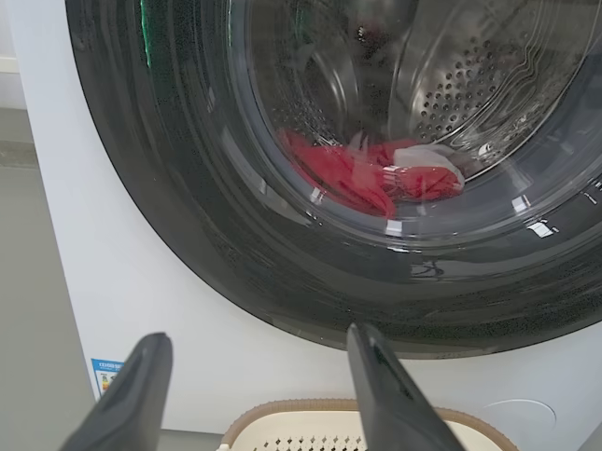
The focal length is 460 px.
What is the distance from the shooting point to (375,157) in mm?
417

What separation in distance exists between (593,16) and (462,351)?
0.258m

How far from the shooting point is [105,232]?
1.207ft

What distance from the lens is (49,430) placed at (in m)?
0.474

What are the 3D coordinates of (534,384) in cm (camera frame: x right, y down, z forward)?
(22.9, 15.7, 45.4)

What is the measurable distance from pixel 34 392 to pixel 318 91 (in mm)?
471

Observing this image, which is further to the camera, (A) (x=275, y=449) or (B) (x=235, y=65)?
(A) (x=275, y=449)

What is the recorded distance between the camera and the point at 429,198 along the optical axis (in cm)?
42.6

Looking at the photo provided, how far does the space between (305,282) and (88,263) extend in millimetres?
188

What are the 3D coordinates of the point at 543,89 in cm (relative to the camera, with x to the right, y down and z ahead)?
(19.0, -10.6, 37.8)

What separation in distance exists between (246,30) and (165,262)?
0.191 metres

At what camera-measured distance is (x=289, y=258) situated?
1.164ft

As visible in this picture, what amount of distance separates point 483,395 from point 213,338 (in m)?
0.276

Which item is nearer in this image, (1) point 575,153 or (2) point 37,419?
(1) point 575,153

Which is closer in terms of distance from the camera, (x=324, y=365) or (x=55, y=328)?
(x=324, y=365)

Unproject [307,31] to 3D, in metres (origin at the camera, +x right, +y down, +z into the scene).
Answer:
(0.004, -0.144, 0.352)

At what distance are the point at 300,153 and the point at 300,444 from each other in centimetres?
27.3

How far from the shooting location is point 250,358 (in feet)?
1.420

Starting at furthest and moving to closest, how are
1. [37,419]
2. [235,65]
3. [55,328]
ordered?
[55,328] → [37,419] → [235,65]

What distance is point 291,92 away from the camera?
1.201ft

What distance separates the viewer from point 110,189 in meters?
0.350

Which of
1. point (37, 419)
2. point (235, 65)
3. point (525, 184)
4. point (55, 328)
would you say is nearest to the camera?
point (235, 65)

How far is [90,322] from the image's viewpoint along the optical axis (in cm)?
41.2
